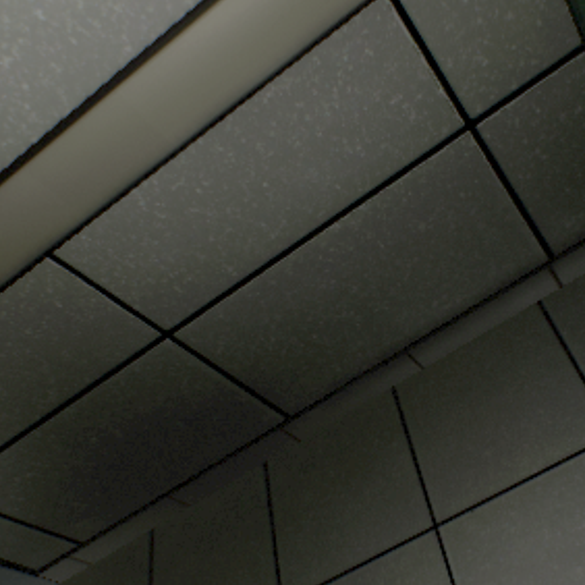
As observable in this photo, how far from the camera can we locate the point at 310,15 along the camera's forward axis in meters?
1.24

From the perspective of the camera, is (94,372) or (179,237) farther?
(94,372)

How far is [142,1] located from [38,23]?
0.18 m

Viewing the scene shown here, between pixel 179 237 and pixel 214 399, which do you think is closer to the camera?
pixel 179 237

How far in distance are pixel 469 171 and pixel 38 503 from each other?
1660 millimetres

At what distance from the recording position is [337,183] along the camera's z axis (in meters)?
1.53

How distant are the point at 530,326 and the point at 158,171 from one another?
105 centimetres

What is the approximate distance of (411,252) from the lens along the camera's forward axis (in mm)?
1683

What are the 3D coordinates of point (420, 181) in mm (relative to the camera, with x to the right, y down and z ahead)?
(306, -256, 1550)

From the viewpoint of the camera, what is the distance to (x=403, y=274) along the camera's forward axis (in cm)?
173

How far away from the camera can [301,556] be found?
6.03 feet

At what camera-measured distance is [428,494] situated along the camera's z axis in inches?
66.5

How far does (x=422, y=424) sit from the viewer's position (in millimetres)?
1834

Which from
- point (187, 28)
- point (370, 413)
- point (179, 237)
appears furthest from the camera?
point (370, 413)

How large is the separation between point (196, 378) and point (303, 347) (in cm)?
31

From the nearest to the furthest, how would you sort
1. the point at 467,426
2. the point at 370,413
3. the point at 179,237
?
1. the point at 179,237
2. the point at 467,426
3. the point at 370,413

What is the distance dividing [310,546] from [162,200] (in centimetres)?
103

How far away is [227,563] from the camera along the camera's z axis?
200 cm

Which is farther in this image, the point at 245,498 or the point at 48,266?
the point at 245,498

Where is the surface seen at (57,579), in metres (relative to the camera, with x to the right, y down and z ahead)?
(-0.83, 1.04, 2.44)

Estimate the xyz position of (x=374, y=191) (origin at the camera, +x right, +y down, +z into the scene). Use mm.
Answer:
(199, -230, 1557)

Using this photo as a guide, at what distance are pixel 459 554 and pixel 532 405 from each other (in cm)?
42

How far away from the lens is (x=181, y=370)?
1.86m
